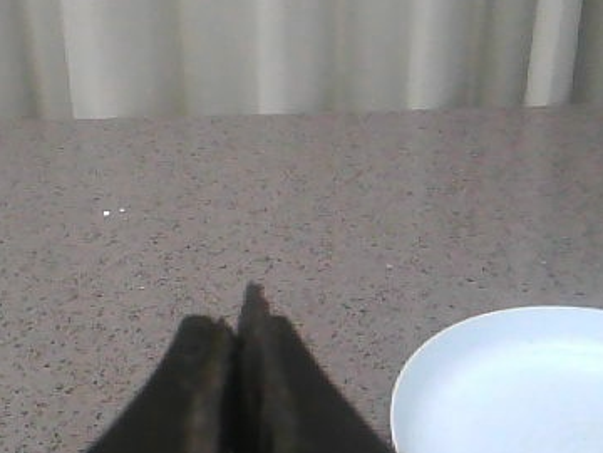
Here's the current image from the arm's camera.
distance from camera to pixel [392, 91]? Answer in a sentence.
Answer:
The image puts pixel [392, 91] at a depth of 75.6 cm.
How far away from the viewer does pixel [164, 124] sit? Answer in a sentence.
Answer:
The camera sees pixel [164, 124] at a depth of 73.2 cm.
Find the depth of pixel [148, 247]. Answer in a sentence.
Answer:
Along the camera's viewing axis, pixel [148, 247] is 54.4 cm out.
Give me the depth of pixel [406, 72]. Answer in a sentence.
Answer:
The distance from the camera to pixel [406, 72] is 74.4 cm.
